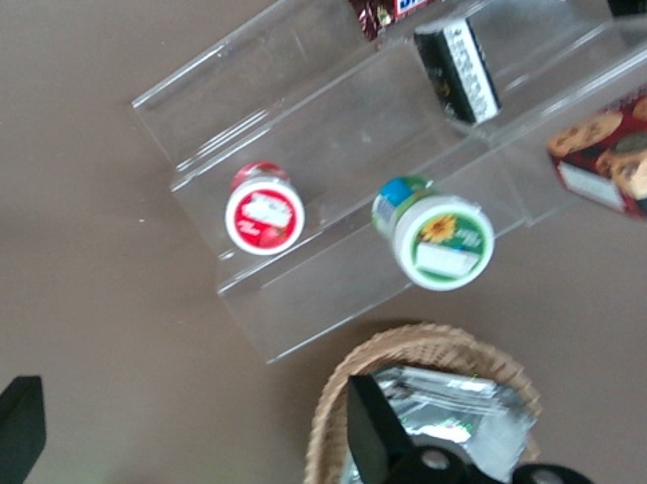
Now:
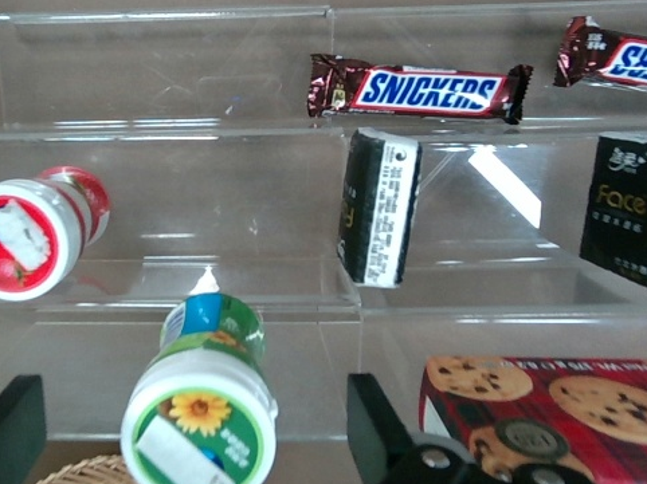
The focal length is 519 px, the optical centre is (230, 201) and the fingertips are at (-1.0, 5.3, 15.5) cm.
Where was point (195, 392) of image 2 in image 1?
[431, 220]
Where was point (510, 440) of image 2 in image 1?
[622, 149]
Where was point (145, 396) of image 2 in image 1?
[406, 238]
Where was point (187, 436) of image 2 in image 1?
[440, 245]
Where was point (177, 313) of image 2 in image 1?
[379, 202]
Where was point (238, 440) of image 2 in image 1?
[468, 232]
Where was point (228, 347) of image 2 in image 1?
[430, 194]
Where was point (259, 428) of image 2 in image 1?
[475, 220]
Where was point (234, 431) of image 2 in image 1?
[463, 228]
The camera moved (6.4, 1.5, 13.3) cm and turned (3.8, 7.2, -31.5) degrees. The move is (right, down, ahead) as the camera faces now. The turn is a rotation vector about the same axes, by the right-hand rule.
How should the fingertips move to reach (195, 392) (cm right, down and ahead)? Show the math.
Same point in image 1: (431, 220)
Lens distortion: small
Corrected for the turn = (431, 220) rotated by (-3.8, -7.2, 31.5) degrees = (317, 334)
Disparity in x = 317 - 195 = 122 px
Pixels from centre = 317 - 230 = 87 px
Depth = (focal length · move right - pixels from centre · move ahead) / disparity = (519 · 6.4 - 87 · 13.3) / 122 = (3321.6 - 1157.1) / 122 = 2164.5 / 122 = 17.7 cm
Right of the camera = (x - centre x) · depth / focal length = (195 - 230) · 17.7 / 519 = -1.2 cm
Down from the camera = (y - centre y) · depth / focal length = (392 - 201) · 17.7 / 519 = 6.5 cm
From the fingertips = (right, down, depth) - fingertips = (-1.2, 6.5, 17.7) - (-1.0, 5.3, 15.5) = (-0.2, 1.2, 2.2) cm
Between the fingers? no
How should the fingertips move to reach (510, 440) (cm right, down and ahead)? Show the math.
Same point in image 1: (622, 149)
Lens distortion: small
Corrected for the turn = (622, 149) rotated by (-3.8, -7.2, 31.5) degrees = (497, 365)
Disparity in y = 365 - 440 = -75 px
Pixels from centre = 365 - 201 = 164 px
Depth = (focal length · move down - pixels from centre · move ahead) / disparity = (519 · 1.5 - 164 · 13.3) / (-75) = (778.5 - 2181.2) / (-75) = -1402.7 / (-75) = 18.7 cm
Right of the camera = (x - centre x) · depth / focal length = (510 - 230) · 18.7 / 519 = 10.1 cm
Down from the camera = (y - centre y) · depth / focal length = (440 - 201) · 18.7 / 519 = 8.6 cm
From the fingertips = (right, down, depth) - fingertips = (10.1, 8.6, 18.7) - (-1.0, 5.3, 15.5) = (11.1, 3.3, 3.2) cm
Between the fingers? no
